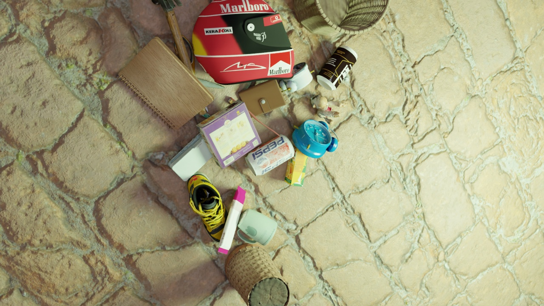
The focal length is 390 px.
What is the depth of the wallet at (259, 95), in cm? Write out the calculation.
Opposite edges: (240, 99), (278, 83)
Actual size ≈ 12.0 cm
Size in the image = √((278 - 240)² + (99 - 83)²) = 41 px
Distance = focal length · actual size / size in the image = 390 · 12.0 / 41 = 114.1 cm
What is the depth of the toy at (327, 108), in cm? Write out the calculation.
Opposite edges: (311, 96), (344, 105)
Actual size ≈ 10.7 cm
Size in the image = √((344 - 311)² + (105 - 96)²) = 34 px
Distance = focal length · actual size / size in the image = 390 · 10.7 / 34 = 122.7 cm
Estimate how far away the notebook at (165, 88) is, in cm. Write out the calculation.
Opposite edges: (136, 54), (196, 114)
Actual size ≈ 22.5 cm
Size in the image = √((196 - 136)² + (114 - 54)²) = 85 px
Distance = focal length · actual size / size in the image = 390 · 22.5 / 85 = 103.2 cm
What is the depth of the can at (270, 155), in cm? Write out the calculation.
Opposite edges: (249, 167), (291, 143)
Actual size ≈ 14.7 cm
Size in the image = √((291 - 249)² + (167 - 143)²) = 48 px
Distance = focal length · actual size / size in the image = 390 · 14.7 / 48 = 119.4 cm
